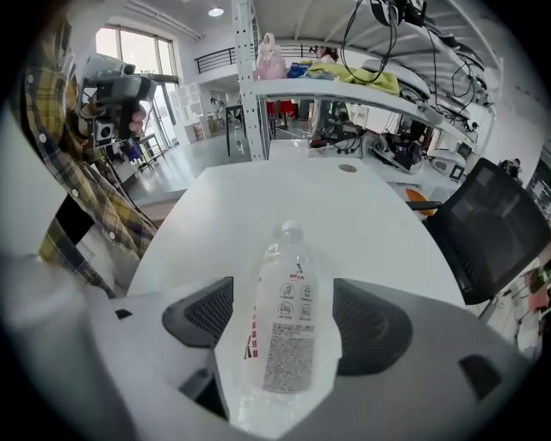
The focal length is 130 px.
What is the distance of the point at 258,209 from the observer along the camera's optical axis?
0.901ft

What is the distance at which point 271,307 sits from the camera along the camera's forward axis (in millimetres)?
135

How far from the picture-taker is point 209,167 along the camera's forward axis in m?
0.465

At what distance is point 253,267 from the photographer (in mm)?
187

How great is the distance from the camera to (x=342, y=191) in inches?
11.77

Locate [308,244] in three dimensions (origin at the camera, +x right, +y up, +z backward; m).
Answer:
(0.046, -0.045, -0.208)

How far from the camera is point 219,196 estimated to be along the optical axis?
321mm

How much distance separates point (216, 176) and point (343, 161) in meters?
0.451

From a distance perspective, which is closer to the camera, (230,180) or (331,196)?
(331,196)

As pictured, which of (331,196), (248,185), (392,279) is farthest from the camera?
(248,185)

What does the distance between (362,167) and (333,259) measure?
36.5cm

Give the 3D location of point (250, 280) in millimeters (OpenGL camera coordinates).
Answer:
(-45, -92, -173)

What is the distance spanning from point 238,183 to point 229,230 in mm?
170

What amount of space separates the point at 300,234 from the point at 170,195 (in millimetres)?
1860

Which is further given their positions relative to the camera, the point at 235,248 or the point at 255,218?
the point at 255,218

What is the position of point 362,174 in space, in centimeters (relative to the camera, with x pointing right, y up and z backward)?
(25.4, 13.1, -35.3)

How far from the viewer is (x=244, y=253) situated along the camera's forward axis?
0.204 m

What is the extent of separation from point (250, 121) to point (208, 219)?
1.318 feet

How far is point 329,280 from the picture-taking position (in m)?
0.165

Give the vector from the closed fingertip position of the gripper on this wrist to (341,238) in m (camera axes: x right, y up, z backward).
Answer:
(0.111, 0.016, -0.104)

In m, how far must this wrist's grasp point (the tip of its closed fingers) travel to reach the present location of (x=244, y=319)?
0.092

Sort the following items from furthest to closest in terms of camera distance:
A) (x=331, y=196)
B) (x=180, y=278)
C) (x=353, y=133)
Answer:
(x=353, y=133)
(x=331, y=196)
(x=180, y=278)

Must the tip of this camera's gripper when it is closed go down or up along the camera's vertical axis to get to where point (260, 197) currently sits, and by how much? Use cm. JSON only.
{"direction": "up", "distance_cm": 9.8}

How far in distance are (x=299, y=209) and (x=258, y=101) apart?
45.4 centimetres

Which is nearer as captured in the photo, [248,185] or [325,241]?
[325,241]

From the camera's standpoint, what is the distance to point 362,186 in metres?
0.310

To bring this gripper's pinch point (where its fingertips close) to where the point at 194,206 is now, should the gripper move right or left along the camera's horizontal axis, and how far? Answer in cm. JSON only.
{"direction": "left", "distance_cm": 22.1}
